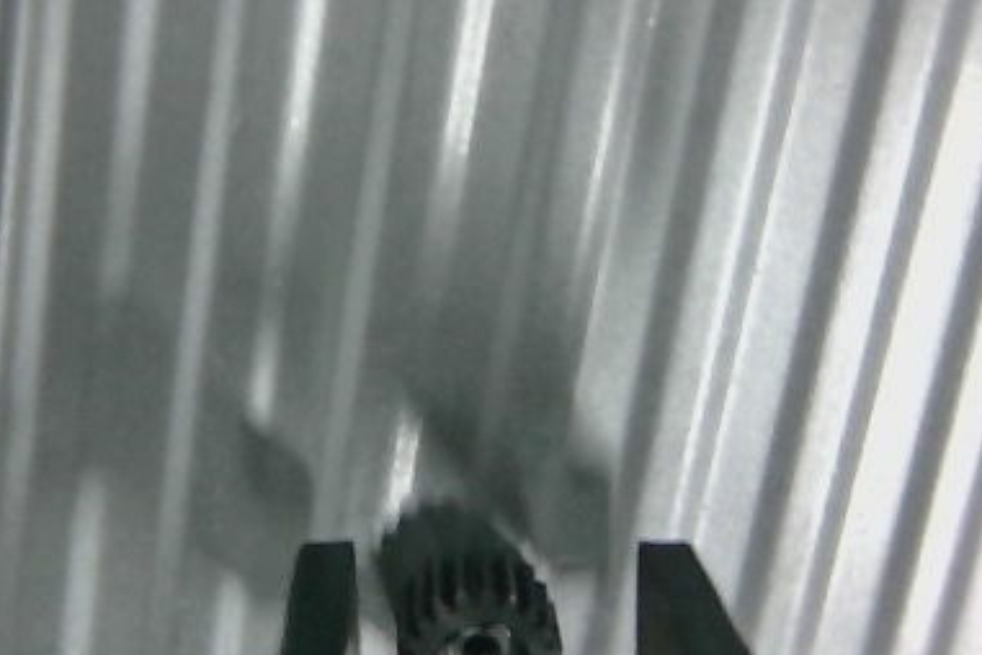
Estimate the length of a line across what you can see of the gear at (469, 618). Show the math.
Real size ≈ 2.0 cm
Endpoints: (397, 632), (549, 604)
Size in the image = √((549 − 397)² + (632 − 604)²) = 155 px
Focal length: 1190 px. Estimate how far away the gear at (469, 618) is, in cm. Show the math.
Depth = focal length × real size ÷ size in the image = 1190 × 2.0 ÷ 155 = 15.4 cm
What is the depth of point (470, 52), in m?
0.147
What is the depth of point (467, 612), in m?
0.150
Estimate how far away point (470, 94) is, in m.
0.148
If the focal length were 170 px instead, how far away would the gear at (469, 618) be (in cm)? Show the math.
Depth = focal length × real size ÷ size in the image = 170 × 2.0 ÷ 155 = 2.2 cm
